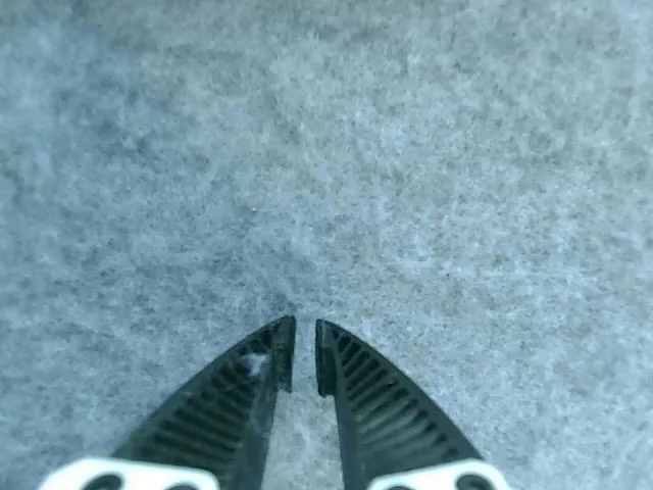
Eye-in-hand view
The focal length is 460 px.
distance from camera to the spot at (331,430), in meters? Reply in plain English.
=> The distance between the lens and the spot at (331,430) is 0.129m.
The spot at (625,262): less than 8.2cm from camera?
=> no
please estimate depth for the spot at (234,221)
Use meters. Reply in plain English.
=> Along the camera's viewing axis, the spot at (234,221) is 0.135m out.
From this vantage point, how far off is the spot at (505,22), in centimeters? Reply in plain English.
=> The estimated depth of the spot at (505,22) from the camera is 15.1cm.
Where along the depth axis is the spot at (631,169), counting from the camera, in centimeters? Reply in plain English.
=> In this image, the depth of the spot at (631,169) is roughly 15.0cm.
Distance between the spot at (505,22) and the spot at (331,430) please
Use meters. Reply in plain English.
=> The direct distance between the spot at (505,22) and the spot at (331,430) works out to 0.138m.
